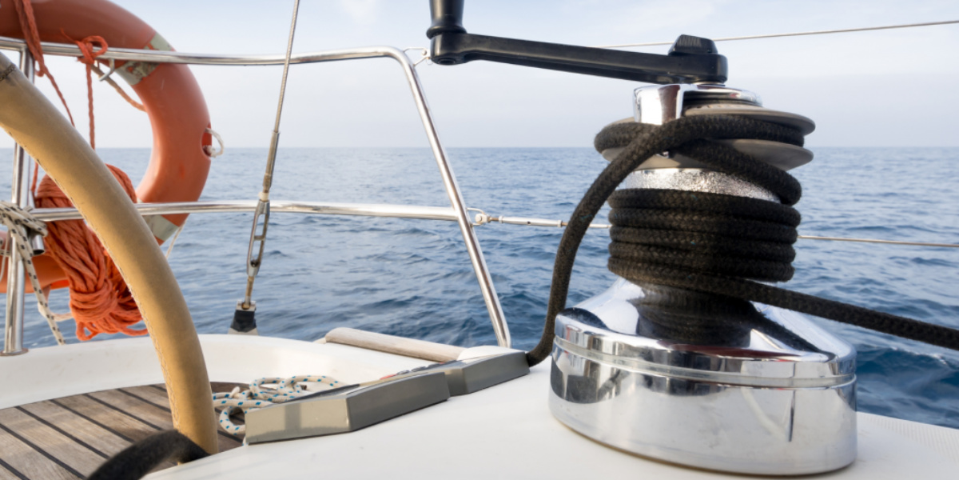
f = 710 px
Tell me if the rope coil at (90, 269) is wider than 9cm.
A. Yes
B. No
A.
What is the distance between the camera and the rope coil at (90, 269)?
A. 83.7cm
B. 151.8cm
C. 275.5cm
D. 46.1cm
B.
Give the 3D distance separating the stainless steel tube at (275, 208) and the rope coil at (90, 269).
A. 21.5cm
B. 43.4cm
B.
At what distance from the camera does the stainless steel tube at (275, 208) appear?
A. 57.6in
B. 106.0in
A.
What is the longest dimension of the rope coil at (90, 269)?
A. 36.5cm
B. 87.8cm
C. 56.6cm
A.
